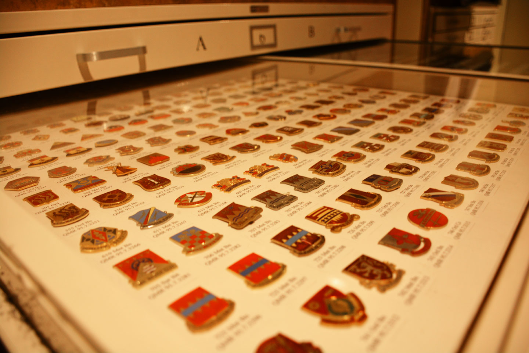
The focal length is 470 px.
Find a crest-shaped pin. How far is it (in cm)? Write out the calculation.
Pixel: (336, 307)
Opposite edges: (307, 300), (366, 315)
Apparent size = √((366 - 307)² + (315 - 300)²) = 61 px
True size ≈ 3.1 cm
Depth = focal length × true size / apparent size = 470 × 3.1 / 61 = 23.9 cm
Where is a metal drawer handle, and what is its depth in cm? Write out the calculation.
Pixel: (109, 55)
Opposite edges: (77, 64), (146, 52)
Apparent size = √((146 - 77)² + (64 - 52)²) = 70 px
True size ≈ 8.3 cm
Depth = focal length × true size / apparent size = 470 × 8.3 / 70 = 55.7 cm
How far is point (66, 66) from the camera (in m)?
0.529
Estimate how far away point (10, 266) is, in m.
0.267
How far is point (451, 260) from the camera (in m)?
0.256
